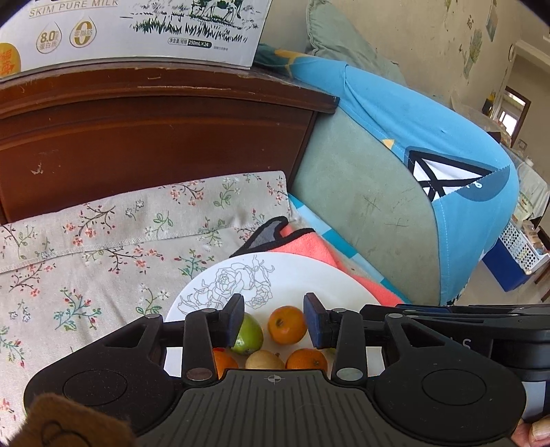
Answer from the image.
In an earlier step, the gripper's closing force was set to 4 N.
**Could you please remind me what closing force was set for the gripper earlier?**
4 N

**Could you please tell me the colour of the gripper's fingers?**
Black

**quick q: the dull yellowish fruit at [263, 360] under 8 cm from the cam? Yes or no?**
No.

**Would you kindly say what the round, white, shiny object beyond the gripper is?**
A plate

**Camera-to-green pear-shaped fruit at [248, 336] range?**
Depth: 17.5 cm.

**What's the camera depth reading for the floral-print beige cloth at [103, 248]?**
Around 22.6 cm.

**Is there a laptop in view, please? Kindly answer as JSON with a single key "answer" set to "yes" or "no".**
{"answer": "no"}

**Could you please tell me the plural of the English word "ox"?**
Oxen

